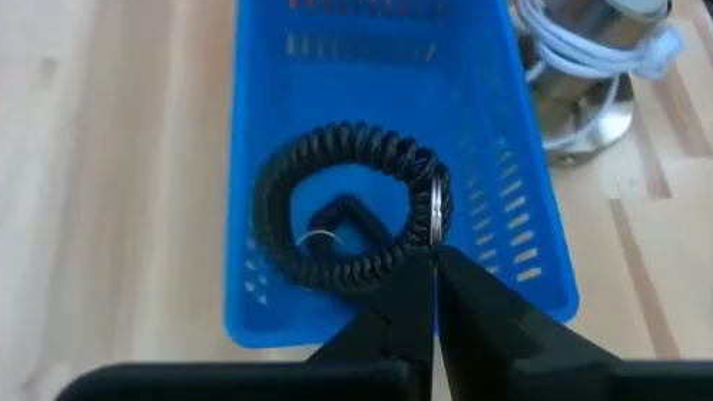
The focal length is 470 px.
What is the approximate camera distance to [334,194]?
0.698ft

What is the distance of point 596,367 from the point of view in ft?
0.12

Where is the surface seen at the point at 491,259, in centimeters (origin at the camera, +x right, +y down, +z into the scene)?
(5.8, 2.5, 19.4)

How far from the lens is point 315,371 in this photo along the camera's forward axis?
0.116ft

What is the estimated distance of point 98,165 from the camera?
0.20 metres

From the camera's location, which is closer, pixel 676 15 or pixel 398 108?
pixel 398 108

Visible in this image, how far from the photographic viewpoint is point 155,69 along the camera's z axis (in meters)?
0.23

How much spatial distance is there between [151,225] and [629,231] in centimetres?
23.1

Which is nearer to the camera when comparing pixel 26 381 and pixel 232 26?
pixel 26 381

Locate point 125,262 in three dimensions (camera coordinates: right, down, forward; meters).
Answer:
(-0.091, 0.024, 0.191)

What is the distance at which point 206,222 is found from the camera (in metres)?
0.20

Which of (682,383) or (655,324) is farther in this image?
(655,324)

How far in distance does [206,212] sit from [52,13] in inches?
5.02

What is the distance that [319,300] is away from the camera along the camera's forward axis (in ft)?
0.61

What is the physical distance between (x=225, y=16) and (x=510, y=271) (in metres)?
0.19

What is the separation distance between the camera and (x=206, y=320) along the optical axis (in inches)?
7.40

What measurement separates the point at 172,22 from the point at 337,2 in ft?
0.30
